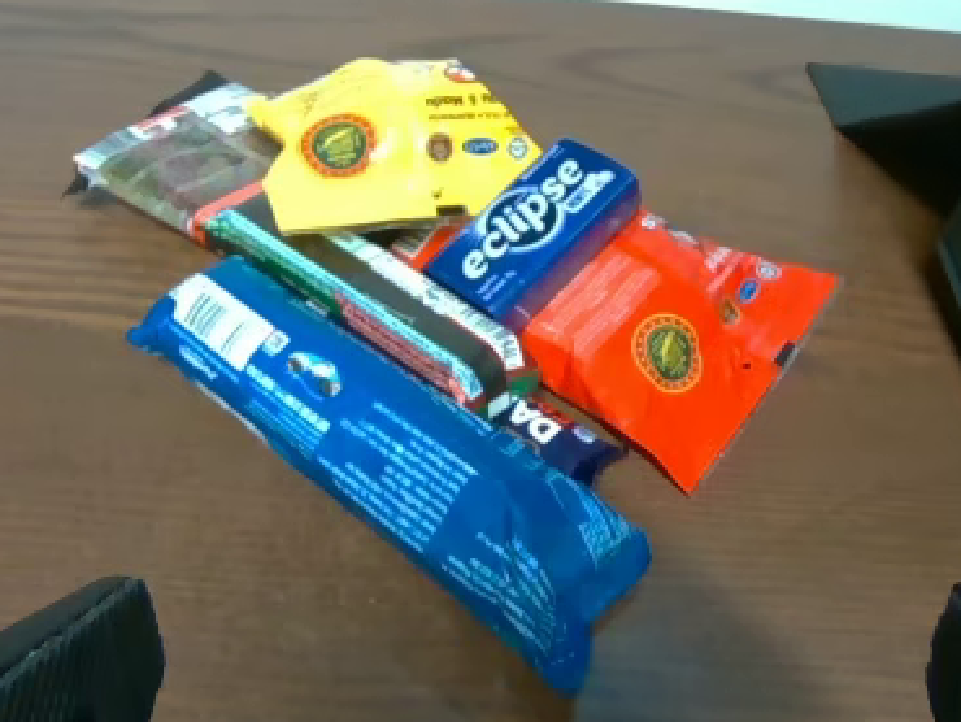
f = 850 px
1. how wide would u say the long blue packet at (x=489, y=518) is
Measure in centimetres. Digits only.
4.2
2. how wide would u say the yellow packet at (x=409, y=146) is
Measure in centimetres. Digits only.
9.3
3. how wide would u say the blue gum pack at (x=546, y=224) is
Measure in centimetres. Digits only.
3.9
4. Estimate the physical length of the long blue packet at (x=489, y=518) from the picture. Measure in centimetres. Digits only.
16.4
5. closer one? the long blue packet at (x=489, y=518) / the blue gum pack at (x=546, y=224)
long blue packet
